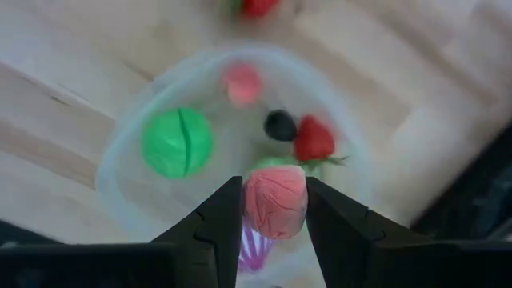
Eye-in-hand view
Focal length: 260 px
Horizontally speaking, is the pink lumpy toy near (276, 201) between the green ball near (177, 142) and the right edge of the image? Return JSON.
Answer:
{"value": "yes"}
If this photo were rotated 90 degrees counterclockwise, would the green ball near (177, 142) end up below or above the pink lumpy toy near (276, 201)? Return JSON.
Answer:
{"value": "below"}
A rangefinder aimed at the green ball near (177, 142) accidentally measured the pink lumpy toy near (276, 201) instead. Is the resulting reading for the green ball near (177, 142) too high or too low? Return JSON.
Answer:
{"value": "too low"}
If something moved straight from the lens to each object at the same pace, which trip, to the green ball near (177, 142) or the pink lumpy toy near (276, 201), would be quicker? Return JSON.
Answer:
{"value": "the pink lumpy toy"}
